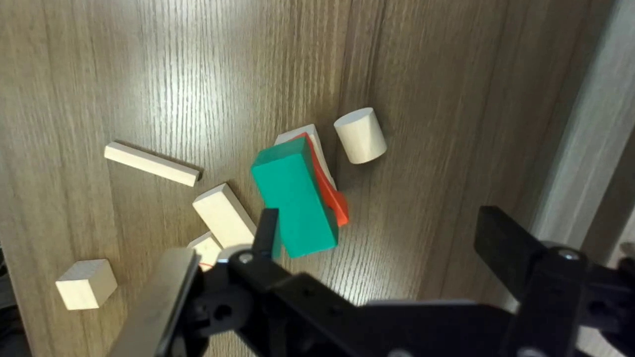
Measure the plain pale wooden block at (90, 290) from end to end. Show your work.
True span ≈ 4.6 cm
Edge pixels: (76, 261), (98, 307)
Apparent span = sqrt((98 - 76)^2 + (307 - 261)^2) = 51 px
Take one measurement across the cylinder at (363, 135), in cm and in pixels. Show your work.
True span ≈ 2.8 cm
Edge pixels: (342, 144), (380, 128)
Apparent span = sqrt((380 - 342)^2 + (144 - 128)^2) = 41 px
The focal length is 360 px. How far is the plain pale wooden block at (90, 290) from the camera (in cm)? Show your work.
Depth = focal length * true span / apparent span = 360 * 4.6 / 51 = 32.5 cm
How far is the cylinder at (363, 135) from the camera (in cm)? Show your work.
Depth = focal length * true span / apparent span = 360 * 2.8 / 41 = 24.6 cm
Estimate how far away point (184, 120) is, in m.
0.276
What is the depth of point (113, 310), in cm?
35.3
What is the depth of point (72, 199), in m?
0.305
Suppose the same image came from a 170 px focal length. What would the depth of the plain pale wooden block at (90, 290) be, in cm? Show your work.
Depth = focal length * true span / apparent span = 170 * 4.6 / 51 = 15.3 cm
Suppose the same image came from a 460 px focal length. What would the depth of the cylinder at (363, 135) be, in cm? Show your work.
Depth = focal length * true span / apparent span = 460 * 2.8 / 41 = 31.4 cm
